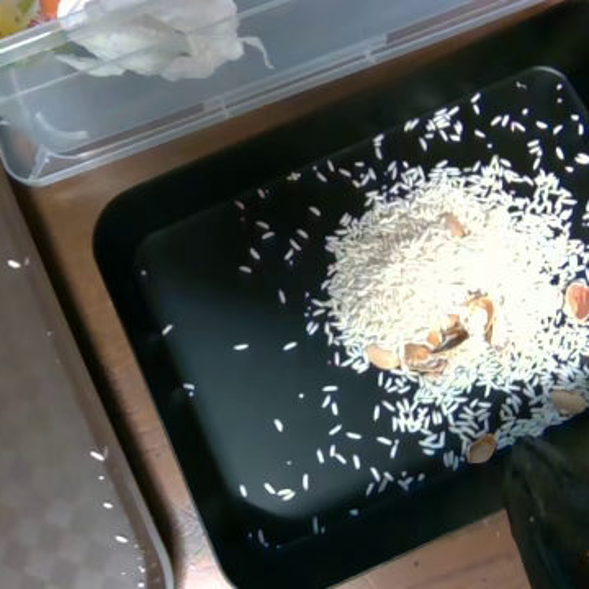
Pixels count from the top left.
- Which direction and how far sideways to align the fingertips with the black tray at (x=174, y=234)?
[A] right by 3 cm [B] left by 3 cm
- B
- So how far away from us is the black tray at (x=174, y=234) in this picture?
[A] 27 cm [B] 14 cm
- A
